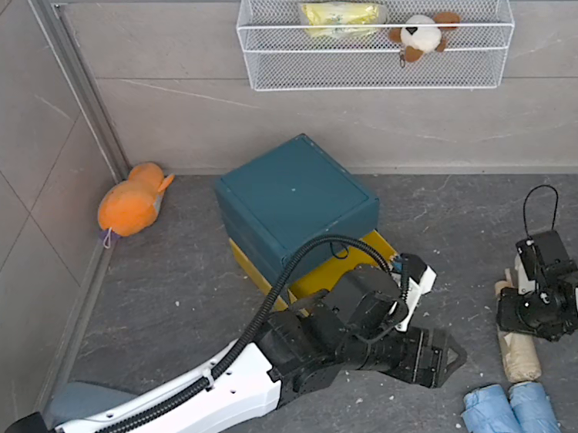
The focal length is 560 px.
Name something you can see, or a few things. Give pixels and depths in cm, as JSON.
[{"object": "brown white plush dog", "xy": [418, 35], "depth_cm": 87.0}, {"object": "yellow packet in basket", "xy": [338, 21], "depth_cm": 85.3}, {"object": "orange plush toy", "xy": [128, 209], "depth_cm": 107.6}]
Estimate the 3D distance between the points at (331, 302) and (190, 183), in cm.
73.9
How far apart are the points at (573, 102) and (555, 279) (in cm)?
54.8
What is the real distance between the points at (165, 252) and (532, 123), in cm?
79.3
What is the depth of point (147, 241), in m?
1.118
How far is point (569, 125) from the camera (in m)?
1.185
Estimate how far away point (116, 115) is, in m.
1.161
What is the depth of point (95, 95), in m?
1.093
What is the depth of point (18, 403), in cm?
90.3
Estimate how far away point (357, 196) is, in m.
0.891
